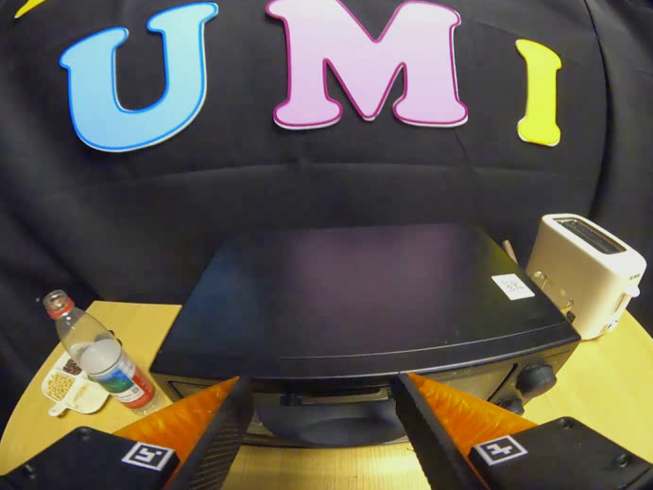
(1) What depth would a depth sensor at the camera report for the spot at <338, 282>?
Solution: About 0.258 meters
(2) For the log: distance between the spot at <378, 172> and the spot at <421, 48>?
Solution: About 0.296 meters
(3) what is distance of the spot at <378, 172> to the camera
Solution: About 0.543 meters
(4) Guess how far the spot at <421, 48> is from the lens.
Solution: About 0.442 meters
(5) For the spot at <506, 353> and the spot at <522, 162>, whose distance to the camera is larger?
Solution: The spot at <522, 162>
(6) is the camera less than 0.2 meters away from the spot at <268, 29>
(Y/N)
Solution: N
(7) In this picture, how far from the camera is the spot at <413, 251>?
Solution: About 0.301 meters
